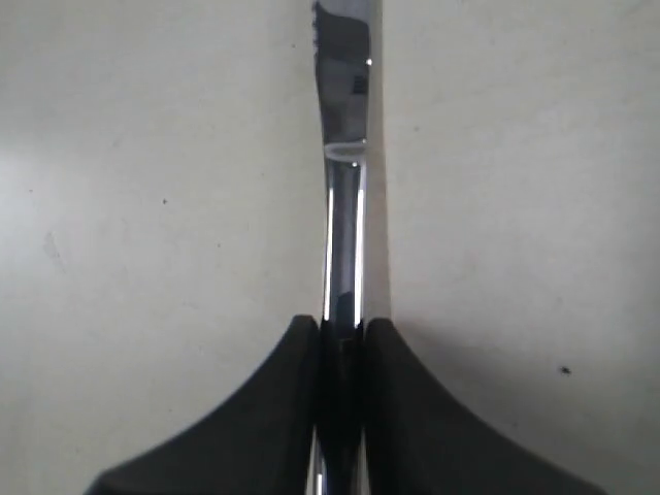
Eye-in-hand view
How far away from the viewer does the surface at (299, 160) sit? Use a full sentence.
The distance from the camera to the surface at (299, 160) is 0.154 m.

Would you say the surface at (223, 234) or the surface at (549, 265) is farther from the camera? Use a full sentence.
Ranking the surface at (223, 234) and the surface at (549, 265) by depth, the farther comes out as the surface at (223, 234).

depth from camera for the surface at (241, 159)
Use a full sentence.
The distance from the camera to the surface at (241, 159) is 0.169 m.

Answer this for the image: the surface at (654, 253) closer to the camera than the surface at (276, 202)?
Yes.

